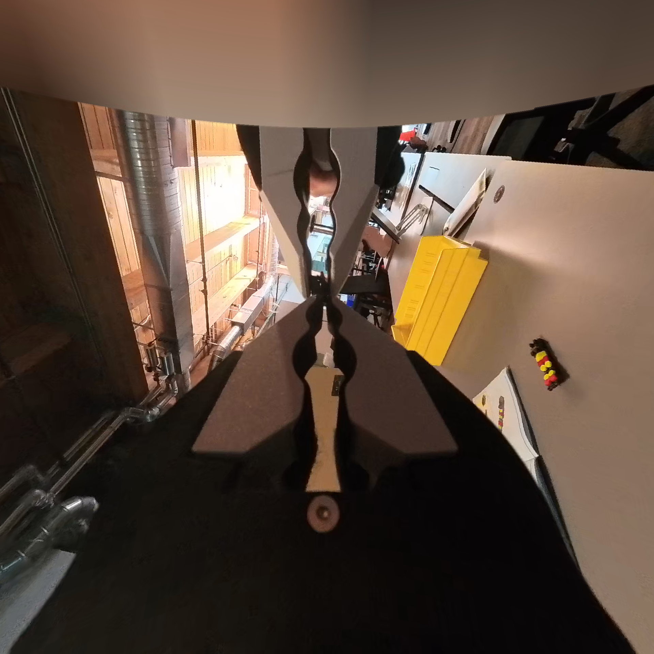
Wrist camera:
> So how far away from us is the beige table at [584, 247] in this picture?
A. 752 millimetres
B. 343 millimetres
B
> What's the z-distance of the spot at [0, 115] from the camera?
A. 941 millimetres
B. 1644 millimetres
C. 308 millimetres
D. 539 millimetres
B
> For the yellow bin at [442, 293] and the spot at [136, 461], how much farther from the camera is the first?
A. 541 millimetres
B. 1056 millimetres
A
> which one closer to camera, the spot at [378, 359] or the spot at [137, 373]?
A. the spot at [137, 373]
B. the spot at [378, 359]
B
> What's the camera's distance to the spot at [93, 217]?
A. 1119 millimetres
B. 333 millimetres
C. 2053 millimetres
D. 610 millimetres
C
> What's the camera depth reading for the spot at [209, 641]?
A. 8 millimetres
B. 18 millimetres
C. 78 millimetres
D. 37 millimetres
D
> What's the distance to the spot at [632, 206] from the camera position?
A. 616 millimetres
B. 294 millimetres
B
> How far is the beige table at [584, 247] to the spot at [0, 115]?
A. 12339 millimetres
B. 25582 millimetres
C. 2871 millimetres
D. 5952 millimetres
C
